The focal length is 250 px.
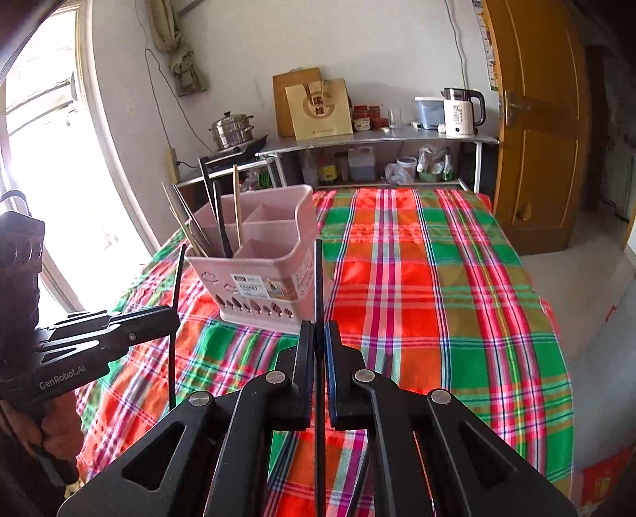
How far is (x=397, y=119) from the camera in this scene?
3.846 ft

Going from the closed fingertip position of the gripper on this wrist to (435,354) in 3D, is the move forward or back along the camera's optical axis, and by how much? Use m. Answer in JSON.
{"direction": "forward", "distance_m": 0.087}

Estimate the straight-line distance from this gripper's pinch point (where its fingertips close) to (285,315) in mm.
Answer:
146

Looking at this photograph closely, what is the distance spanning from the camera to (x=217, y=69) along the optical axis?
1.169 m

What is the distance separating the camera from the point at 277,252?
0.265 m

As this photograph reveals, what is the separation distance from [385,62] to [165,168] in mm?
1475

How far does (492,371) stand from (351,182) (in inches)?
55.25

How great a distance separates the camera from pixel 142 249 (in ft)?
4.121

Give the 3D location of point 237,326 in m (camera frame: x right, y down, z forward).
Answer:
(-0.103, 0.077, 0.303)

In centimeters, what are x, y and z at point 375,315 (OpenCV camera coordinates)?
(6.9, 5.6, 27.4)

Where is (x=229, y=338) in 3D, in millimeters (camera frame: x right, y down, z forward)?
(-109, 91, 289)

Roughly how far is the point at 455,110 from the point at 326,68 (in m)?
0.818

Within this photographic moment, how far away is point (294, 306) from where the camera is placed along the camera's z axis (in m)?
0.253

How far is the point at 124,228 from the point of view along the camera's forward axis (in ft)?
3.897

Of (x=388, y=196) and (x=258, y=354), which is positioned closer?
(x=258, y=354)

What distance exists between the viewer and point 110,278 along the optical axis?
2069 mm

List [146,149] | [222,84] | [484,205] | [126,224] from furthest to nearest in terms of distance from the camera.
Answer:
1. [222,84]
2. [126,224]
3. [146,149]
4. [484,205]

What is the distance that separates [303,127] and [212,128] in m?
0.559

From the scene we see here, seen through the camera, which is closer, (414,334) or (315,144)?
(414,334)

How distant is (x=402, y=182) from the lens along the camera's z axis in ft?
4.335

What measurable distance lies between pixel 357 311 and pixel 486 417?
19.0 cm

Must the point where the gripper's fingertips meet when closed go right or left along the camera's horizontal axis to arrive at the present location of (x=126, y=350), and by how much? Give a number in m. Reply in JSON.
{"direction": "left", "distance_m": 0.114}

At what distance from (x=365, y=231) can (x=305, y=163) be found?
1.142 meters

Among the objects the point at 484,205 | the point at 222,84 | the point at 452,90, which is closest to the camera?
the point at 484,205

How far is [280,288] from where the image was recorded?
0.239 metres

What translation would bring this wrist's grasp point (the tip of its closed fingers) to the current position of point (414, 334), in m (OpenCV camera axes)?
(0.105, 0.035, 0.111)
